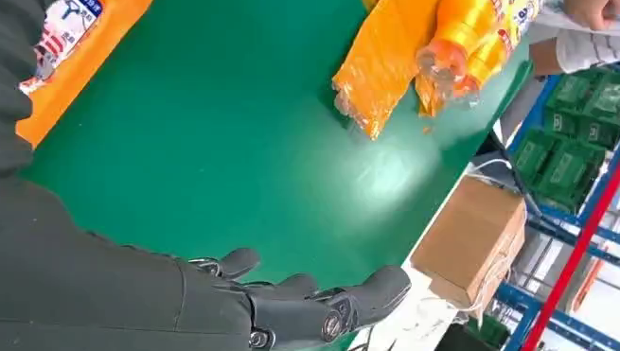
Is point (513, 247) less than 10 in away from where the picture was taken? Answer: Nope
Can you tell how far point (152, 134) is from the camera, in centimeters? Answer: 31.9 cm
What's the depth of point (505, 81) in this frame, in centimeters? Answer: 77.0 cm
